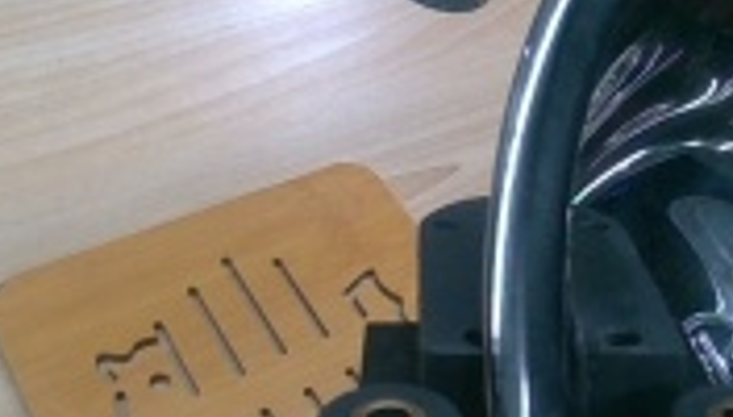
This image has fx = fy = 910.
Checking: how far is the thin wooden trivet at (201, 352) from the spot at pixel (360, 168) (mm)? Just the number. Answer: 96
The spot at pixel (10, 352) from the spot at pixel (347, 6), distance (mm)? Just the number. Answer: 211
the depth at the spot at pixel (10, 352) (mm)? Just the number. Answer: 272
Going by depth from the camera, is the spot at pixel (347, 6) the nearer one relative to the thin wooden trivet at (201, 352)? True or false? Answer: false
Guess how far the spot at pixel (689, 256) is from the lens. (in mm) Just the number. Answer: 166
the depth at the spot at pixel (31, 327) (mm)? Just the number. Answer: 278
Need depth of the spot at pixel (52, 81) from the camera. (in mm) Just the number. Answer: 348
delta depth the spot at pixel (360, 168) vs the spot at pixel (714, 214) (mm)? Just the number. Answer: 172
